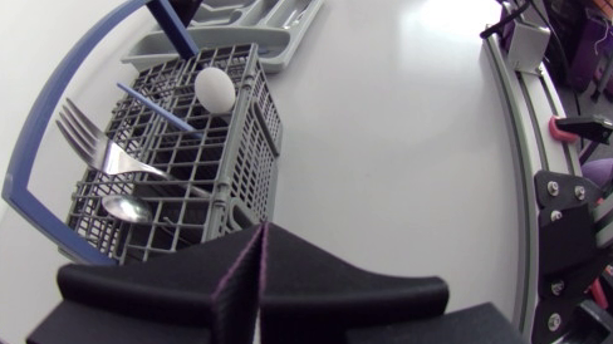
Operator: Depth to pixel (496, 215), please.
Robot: Around 23.9 centimeters.
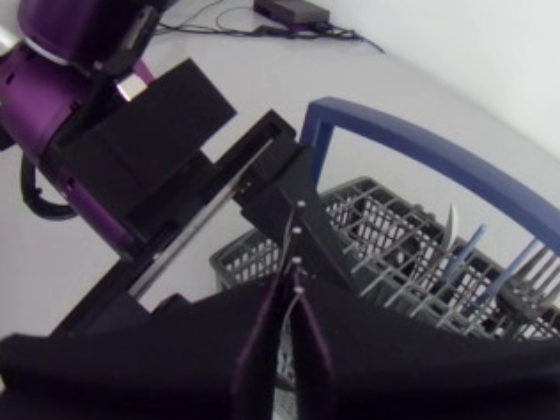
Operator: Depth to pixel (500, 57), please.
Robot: Around 66.1 centimeters.
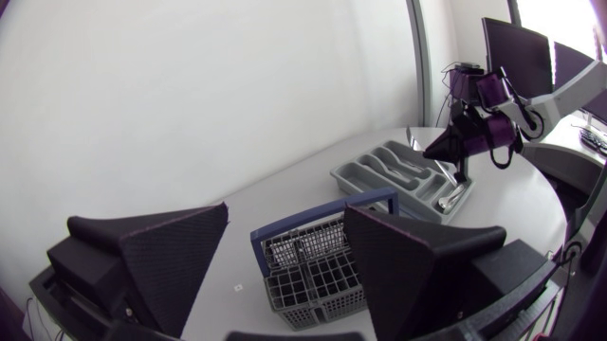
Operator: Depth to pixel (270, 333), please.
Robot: Around 28.7 centimeters.
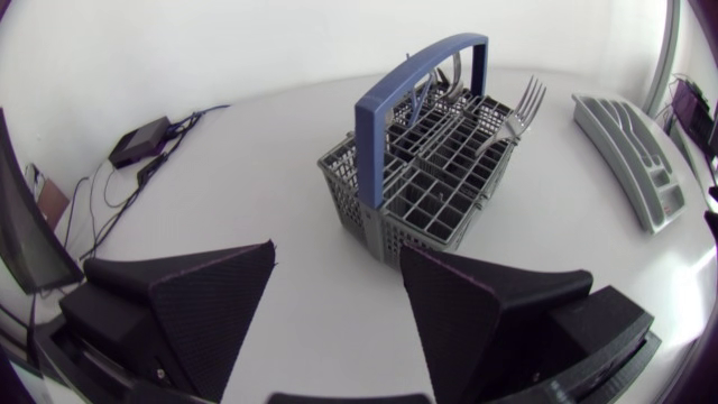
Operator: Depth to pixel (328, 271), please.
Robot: Around 30.0 centimeters.
